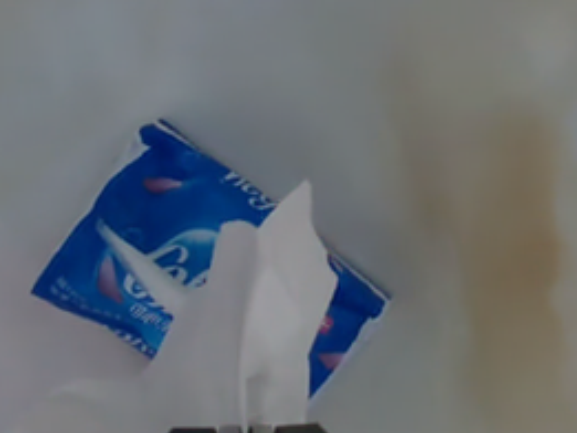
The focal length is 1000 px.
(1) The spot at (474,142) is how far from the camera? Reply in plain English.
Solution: The spot at (474,142) has a depth from the camera of 0.45m.
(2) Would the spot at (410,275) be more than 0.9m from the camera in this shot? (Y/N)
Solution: N
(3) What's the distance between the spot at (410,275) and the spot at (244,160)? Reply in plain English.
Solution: The Euclidean distance from the spot at (410,275) to the spot at (244,160) measures 0.10m.
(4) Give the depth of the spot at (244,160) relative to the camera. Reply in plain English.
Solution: The distance from the camera to the spot at (244,160) is 0.48m.
